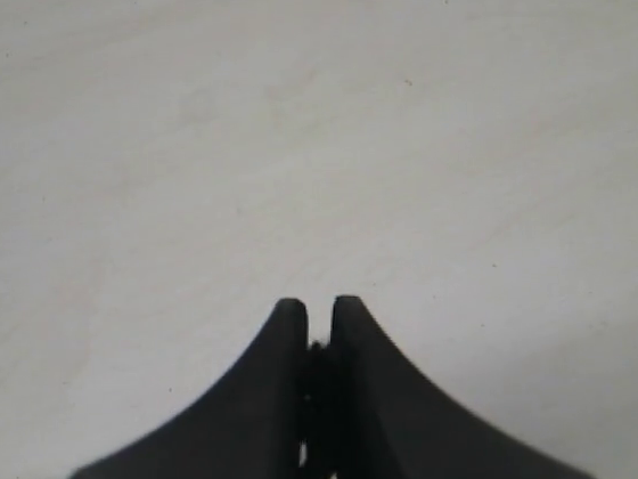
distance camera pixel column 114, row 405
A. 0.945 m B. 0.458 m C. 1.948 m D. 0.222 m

D

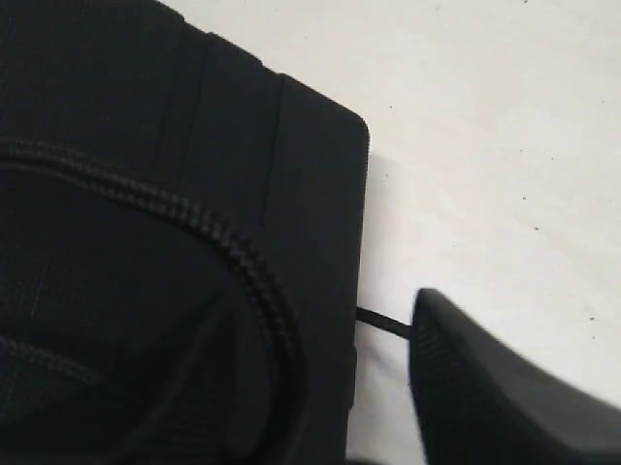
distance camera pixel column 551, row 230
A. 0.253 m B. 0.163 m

A

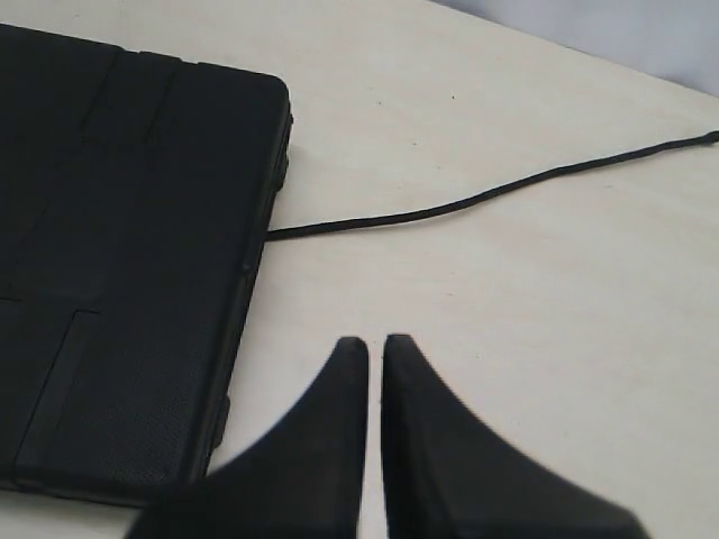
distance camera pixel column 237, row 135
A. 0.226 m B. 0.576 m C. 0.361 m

C

